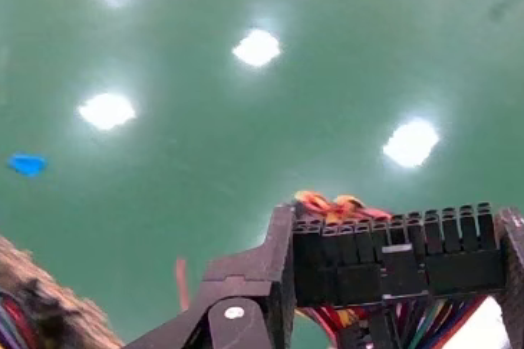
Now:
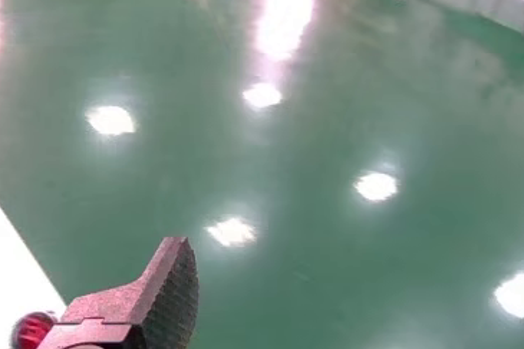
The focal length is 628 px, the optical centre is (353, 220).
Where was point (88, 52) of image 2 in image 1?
out of view
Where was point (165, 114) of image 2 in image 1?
out of view
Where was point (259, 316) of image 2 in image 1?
[137, 187]
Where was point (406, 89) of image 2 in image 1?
out of view
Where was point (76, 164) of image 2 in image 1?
out of view
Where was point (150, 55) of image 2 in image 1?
out of view
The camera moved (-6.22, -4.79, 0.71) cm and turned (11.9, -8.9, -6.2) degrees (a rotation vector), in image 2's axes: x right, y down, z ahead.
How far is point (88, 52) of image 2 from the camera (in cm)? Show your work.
In image 1: out of view, so can't triangulate
Depth by eye ≈ 283.6 cm
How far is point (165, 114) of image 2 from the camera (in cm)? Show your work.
In image 1: out of view, so can't triangulate
Depth by eye ≈ 260.7 cm
